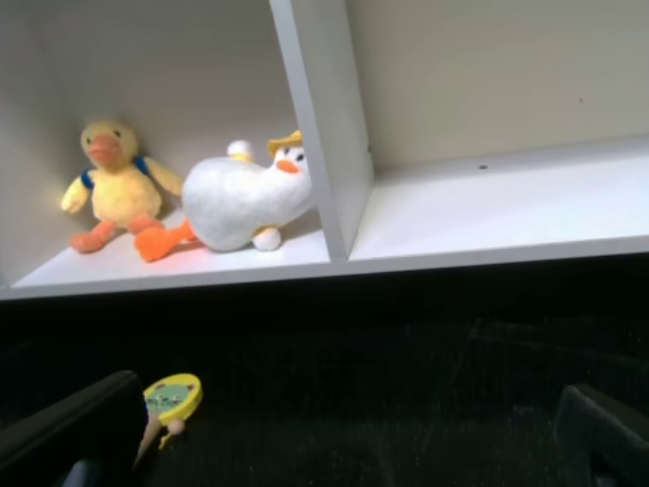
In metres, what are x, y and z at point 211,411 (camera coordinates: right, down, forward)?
(-0.085, 0.128, 0.342)

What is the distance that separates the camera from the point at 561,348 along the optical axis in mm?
315

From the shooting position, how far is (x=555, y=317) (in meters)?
0.344

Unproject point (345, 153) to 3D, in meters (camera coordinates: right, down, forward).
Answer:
(0.018, -0.073, 0.360)

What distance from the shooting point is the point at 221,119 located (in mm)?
471

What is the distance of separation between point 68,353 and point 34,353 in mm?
45

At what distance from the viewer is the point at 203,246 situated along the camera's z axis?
392 millimetres

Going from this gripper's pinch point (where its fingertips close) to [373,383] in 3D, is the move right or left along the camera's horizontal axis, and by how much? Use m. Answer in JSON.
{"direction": "right", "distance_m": 0.030}

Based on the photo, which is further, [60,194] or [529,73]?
[60,194]

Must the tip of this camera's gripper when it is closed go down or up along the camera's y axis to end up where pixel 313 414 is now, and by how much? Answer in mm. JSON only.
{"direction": "down", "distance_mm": 91}

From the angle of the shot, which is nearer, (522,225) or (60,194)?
(522,225)

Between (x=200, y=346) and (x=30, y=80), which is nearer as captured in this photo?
(x=200, y=346)

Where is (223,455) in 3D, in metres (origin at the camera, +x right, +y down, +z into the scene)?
(-0.068, 0.144, 0.304)

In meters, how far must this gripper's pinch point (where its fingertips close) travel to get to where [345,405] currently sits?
0.233

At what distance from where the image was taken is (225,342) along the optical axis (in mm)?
414

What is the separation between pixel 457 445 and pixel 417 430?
28 millimetres

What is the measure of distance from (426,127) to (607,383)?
0.296 metres

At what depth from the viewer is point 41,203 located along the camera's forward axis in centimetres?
44.7

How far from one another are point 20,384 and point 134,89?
12.12 inches

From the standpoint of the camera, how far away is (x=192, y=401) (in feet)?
1.111

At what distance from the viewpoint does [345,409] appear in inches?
12.34

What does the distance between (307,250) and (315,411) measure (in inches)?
4.68

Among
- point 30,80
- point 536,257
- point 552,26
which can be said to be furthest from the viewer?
point 30,80

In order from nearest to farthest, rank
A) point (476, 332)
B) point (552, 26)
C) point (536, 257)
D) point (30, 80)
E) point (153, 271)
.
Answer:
point (536, 257) → point (476, 332) → point (153, 271) → point (552, 26) → point (30, 80)

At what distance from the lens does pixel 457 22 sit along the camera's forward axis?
1.358ft

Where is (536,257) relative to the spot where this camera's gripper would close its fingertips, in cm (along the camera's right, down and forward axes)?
(13.7, -2.2, 19.3)
